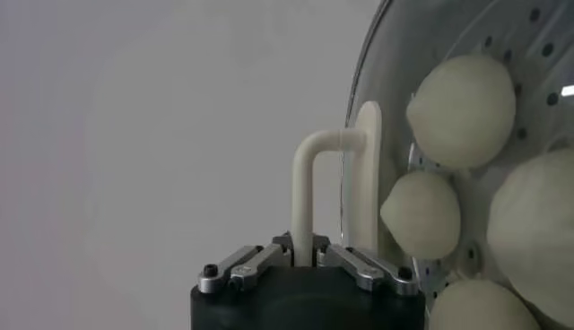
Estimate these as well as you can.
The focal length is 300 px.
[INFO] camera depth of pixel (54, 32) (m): 0.466
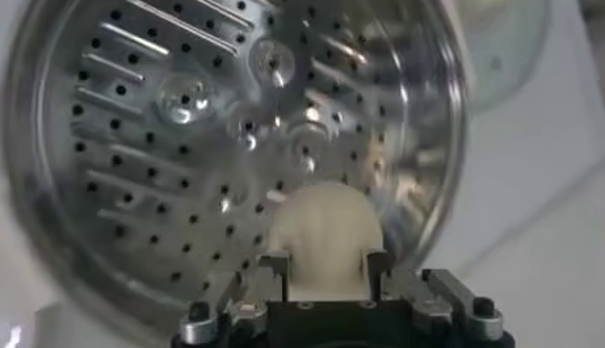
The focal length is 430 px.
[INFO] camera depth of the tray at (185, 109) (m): 0.312
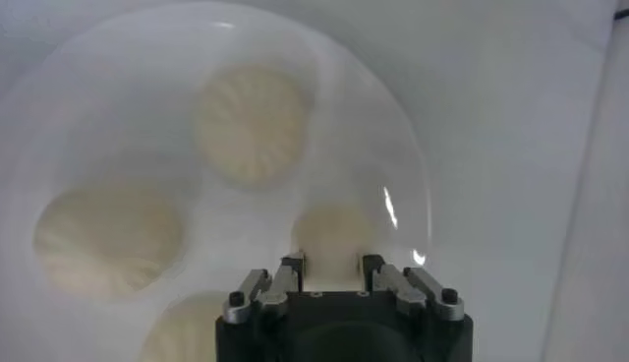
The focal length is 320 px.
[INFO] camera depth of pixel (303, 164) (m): 0.252
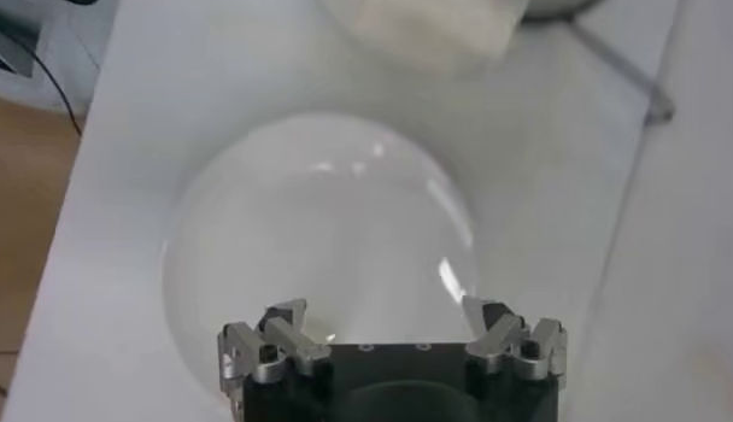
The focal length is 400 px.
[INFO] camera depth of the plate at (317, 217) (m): 0.400
